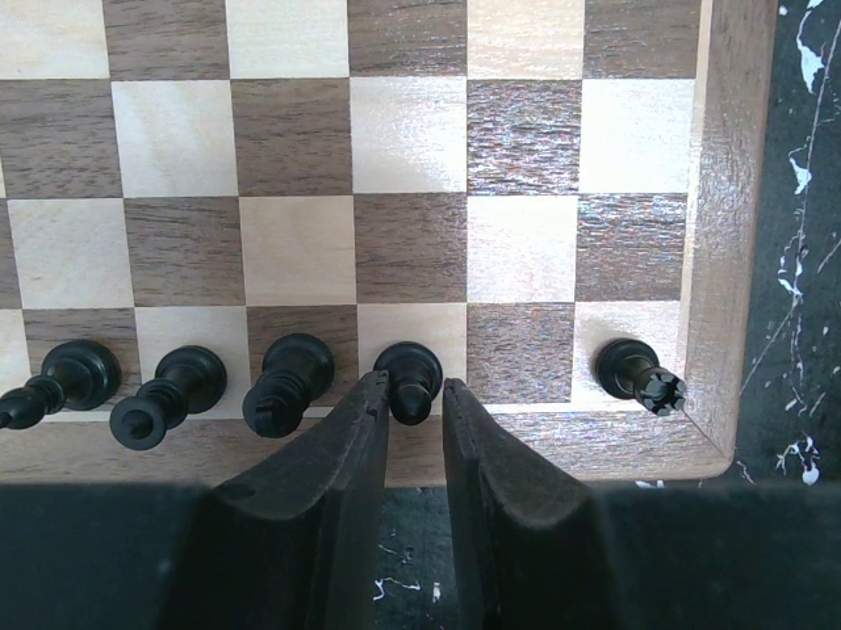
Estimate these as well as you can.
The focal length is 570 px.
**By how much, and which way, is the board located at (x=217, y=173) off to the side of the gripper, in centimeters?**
left by 5.2 cm

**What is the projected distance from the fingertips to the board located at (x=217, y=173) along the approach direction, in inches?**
about 1.7 in

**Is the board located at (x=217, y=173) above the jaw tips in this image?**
yes

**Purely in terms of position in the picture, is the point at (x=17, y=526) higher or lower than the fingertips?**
lower

